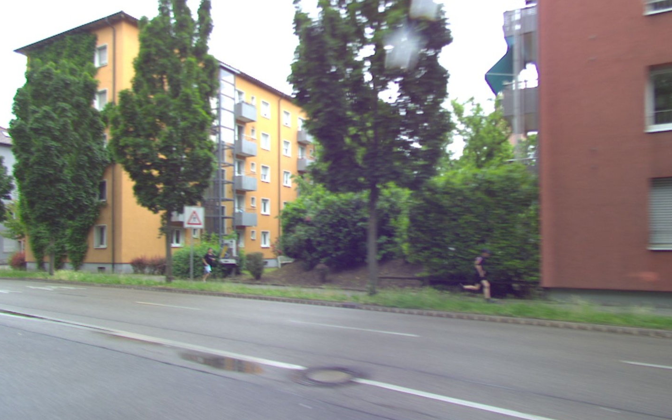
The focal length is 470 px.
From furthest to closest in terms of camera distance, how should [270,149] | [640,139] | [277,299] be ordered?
[270,149]
[277,299]
[640,139]

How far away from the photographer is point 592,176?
38.6 feet

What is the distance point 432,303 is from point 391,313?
1009 mm

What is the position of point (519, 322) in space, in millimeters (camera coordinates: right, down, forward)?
(3874, 2307, 9816)

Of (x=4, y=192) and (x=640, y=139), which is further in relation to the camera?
(x=4, y=192)

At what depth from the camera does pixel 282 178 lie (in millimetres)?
43402

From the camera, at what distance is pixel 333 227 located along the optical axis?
59.5 feet

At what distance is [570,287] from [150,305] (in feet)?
36.9

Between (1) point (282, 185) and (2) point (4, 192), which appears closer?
(2) point (4, 192)

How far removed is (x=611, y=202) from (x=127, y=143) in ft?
52.0

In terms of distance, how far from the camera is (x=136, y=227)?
29146 mm

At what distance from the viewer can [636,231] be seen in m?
11.2

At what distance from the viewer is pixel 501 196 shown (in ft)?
43.8

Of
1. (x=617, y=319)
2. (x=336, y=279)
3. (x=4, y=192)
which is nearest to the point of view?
(x=617, y=319)

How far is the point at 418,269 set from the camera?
1638 centimetres

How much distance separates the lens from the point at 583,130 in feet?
39.1

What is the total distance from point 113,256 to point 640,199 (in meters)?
27.1

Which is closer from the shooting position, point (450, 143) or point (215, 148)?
point (450, 143)

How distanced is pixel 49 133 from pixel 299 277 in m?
14.7

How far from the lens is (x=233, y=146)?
37.3 metres

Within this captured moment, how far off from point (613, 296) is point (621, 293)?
0.64 feet

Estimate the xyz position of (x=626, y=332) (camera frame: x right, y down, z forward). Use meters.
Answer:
(5.32, 2.18, 8.53)

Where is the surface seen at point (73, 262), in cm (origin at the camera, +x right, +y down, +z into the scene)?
(-1676, 323, 2987)
